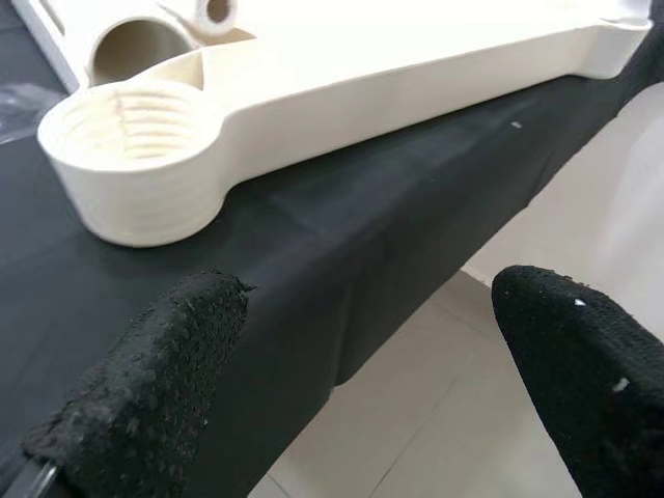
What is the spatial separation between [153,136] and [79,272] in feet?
0.172

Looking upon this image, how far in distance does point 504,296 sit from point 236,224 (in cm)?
10.4

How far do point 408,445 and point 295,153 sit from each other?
74.1 centimetres

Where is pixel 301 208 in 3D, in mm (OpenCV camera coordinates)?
(-15, -17, 177)

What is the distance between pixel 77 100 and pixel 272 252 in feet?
0.268

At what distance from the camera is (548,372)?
3.08 inches

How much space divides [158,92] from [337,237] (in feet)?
0.277

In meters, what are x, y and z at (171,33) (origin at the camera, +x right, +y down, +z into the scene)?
(-0.071, -0.093, 0.180)

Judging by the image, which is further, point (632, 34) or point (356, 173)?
point (632, 34)

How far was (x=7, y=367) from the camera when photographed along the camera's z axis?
109 millimetres

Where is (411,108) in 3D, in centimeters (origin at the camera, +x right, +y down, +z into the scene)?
(4.0, -7.6, 22.7)

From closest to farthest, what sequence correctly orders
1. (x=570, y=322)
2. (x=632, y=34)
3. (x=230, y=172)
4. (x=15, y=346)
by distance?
(x=570, y=322) → (x=15, y=346) → (x=230, y=172) → (x=632, y=34)

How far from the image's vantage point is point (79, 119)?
13.7 centimetres

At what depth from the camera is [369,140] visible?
0.220m

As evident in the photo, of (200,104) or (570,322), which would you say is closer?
(570,322)

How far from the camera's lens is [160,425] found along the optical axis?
62mm

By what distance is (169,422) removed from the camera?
0.065 m

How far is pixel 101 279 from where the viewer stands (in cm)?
13.6

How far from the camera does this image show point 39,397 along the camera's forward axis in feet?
0.331

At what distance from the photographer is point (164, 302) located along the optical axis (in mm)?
76

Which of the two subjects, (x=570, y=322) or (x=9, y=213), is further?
(x=9, y=213)

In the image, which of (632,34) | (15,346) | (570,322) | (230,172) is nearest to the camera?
(570,322)

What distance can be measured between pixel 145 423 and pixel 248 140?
130 millimetres
